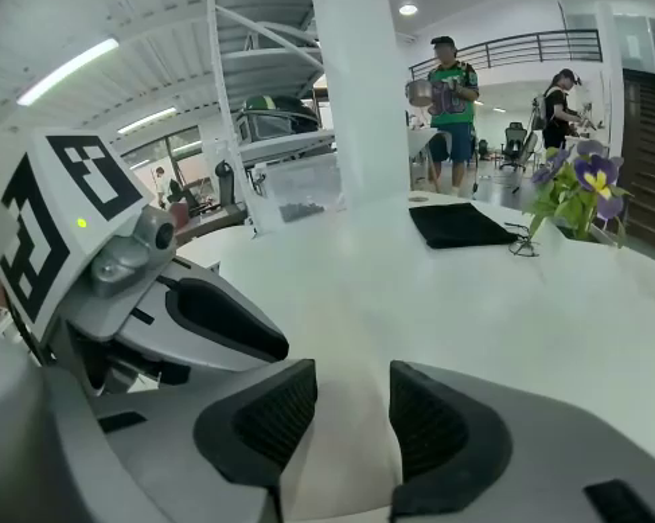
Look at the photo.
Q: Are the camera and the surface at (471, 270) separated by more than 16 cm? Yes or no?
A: yes
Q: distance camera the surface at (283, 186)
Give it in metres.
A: Somewhere near 1.023 m.
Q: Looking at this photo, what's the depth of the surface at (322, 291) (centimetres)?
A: Roughly 24.6 cm.
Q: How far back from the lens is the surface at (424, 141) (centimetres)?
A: The surface at (424, 141) sits about 122.2 cm away.
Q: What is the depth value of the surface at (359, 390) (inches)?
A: Somewhere near 5.0 in.
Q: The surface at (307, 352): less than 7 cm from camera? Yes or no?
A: no
